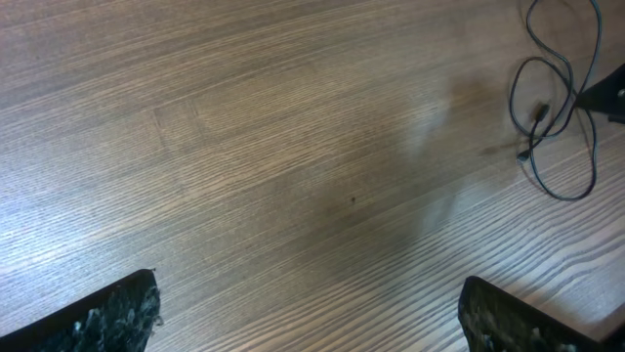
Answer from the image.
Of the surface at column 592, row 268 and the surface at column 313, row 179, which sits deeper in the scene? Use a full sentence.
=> Between the surface at column 592, row 268 and the surface at column 313, row 179, the one lying at greater depth is the surface at column 592, row 268.
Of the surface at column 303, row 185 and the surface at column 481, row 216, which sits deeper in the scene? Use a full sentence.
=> Between the surface at column 303, row 185 and the surface at column 481, row 216, the one lying at greater depth is the surface at column 481, row 216.
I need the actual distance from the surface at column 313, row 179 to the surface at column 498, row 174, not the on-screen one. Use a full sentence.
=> In the real scene, the surface at column 313, row 179 and the surface at column 498, row 174 are separated by 0.237 meters, point to point.
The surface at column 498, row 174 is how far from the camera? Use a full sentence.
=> The distance between the camera and the surface at column 498, row 174 comes out to 0.390 meters.
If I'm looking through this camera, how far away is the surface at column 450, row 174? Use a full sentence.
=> The camera sees the surface at column 450, row 174 at a depth of 0.372 meters.
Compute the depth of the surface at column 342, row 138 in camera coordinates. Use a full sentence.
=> Measured from the camera, the surface at column 342, row 138 is 0.343 meters away.
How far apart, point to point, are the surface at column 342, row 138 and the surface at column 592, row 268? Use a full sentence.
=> The surface at column 592, row 268 lies at a distance from the surface at column 342, row 138 of about 0.377 meters.
